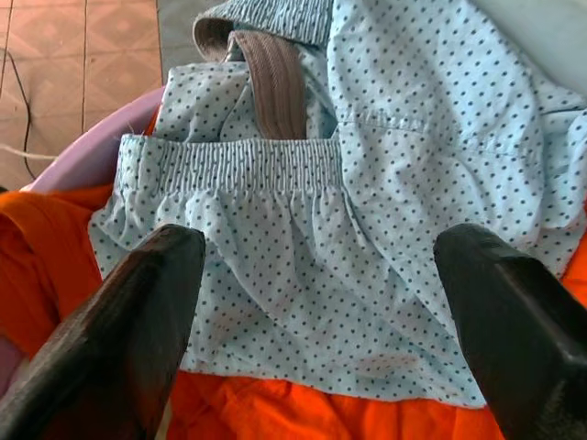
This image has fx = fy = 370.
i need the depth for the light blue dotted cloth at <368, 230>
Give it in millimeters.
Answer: 193
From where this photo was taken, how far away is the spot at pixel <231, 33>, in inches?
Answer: 7.9
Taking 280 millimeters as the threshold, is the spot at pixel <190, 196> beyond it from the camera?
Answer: No
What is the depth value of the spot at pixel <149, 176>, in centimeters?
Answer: 18.1
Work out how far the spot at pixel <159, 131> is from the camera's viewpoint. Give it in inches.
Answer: 7.7
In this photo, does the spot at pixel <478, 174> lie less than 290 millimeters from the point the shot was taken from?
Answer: Yes
